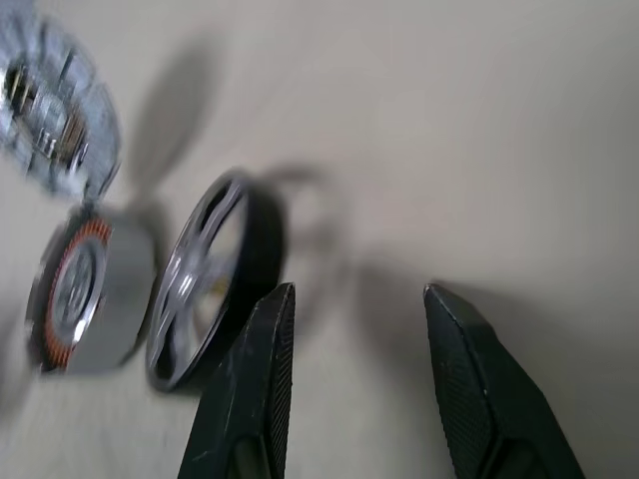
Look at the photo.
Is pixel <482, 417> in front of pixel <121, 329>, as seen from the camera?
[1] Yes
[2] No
1

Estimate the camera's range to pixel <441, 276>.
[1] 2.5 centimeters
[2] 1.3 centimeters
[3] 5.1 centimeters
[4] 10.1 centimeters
4

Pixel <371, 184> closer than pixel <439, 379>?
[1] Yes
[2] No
2

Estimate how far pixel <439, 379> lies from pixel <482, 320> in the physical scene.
1.6 centimeters

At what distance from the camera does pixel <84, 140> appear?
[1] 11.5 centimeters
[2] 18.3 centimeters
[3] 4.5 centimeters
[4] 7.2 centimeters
2

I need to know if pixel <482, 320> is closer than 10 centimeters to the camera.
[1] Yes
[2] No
1

